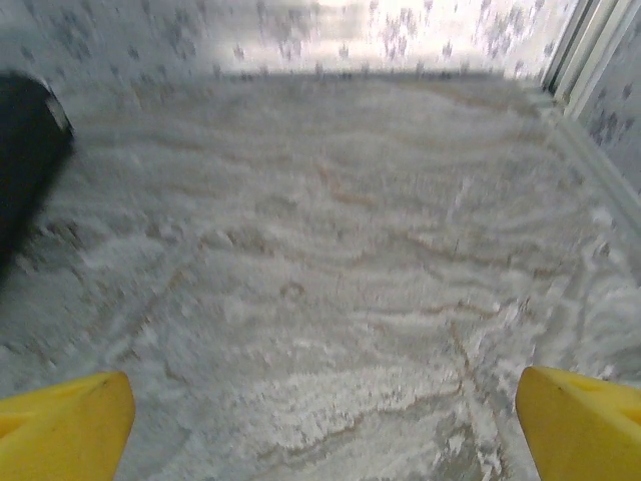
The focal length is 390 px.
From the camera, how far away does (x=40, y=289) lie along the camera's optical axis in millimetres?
240

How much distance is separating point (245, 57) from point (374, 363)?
13.30 inches

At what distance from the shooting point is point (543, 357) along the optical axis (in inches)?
8.49

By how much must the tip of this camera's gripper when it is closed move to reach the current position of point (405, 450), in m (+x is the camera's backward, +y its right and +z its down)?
(-0.091, 0.038, 0.064)

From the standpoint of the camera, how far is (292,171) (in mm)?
316

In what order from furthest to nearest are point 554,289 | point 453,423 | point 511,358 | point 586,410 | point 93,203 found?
point 93,203
point 554,289
point 511,358
point 453,423
point 586,410

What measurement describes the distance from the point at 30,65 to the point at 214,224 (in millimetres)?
306

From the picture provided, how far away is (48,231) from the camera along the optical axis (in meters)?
0.27

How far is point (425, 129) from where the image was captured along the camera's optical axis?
14.05 inches

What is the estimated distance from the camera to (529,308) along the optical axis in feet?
0.77

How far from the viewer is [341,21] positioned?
0.38m

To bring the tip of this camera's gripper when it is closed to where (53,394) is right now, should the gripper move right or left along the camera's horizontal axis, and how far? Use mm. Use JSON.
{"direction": "left", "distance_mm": 56}

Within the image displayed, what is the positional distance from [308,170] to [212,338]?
156 mm

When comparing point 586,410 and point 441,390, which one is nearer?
point 586,410

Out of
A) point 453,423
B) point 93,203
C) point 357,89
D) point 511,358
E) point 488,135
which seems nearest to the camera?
point 453,423

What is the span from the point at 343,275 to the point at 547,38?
35.7 centimetres

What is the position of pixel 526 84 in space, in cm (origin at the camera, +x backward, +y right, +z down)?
(-41.7, 21.9, -16.7)

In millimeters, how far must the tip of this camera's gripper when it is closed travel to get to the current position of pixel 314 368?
121

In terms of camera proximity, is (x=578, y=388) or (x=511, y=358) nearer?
(x=578, y=388)

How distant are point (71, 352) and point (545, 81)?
50.6 cm

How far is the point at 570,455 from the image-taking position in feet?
0.25

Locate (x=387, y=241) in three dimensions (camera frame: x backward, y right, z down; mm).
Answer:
(-270, 44, 1)

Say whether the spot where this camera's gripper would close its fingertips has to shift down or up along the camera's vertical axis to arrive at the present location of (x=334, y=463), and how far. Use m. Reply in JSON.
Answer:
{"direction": "down", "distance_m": 0.068}

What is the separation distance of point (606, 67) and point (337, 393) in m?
0.43

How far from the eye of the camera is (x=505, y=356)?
21.6cm

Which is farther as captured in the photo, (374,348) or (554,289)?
(554,289)

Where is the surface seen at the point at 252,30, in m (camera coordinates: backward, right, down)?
(-0.385, -0.069, -0.207)
